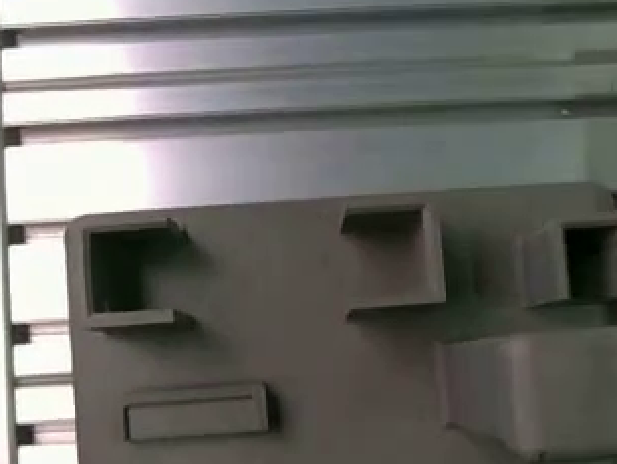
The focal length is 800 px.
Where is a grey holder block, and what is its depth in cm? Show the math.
Position in the image: (551, 394)
Opposite edges: (536, 334), (547, 460)
Span in pixels = √((547 - 536)² + (460 - 334)²) = 126 px
True span ≈ 2.8 cm
Distance from the camera = focal length × true span / span in pixels = 800 × 2.8 / 126 = 17.8 cm
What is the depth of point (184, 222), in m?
0.313
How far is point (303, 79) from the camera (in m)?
0.321
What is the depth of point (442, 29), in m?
0.324
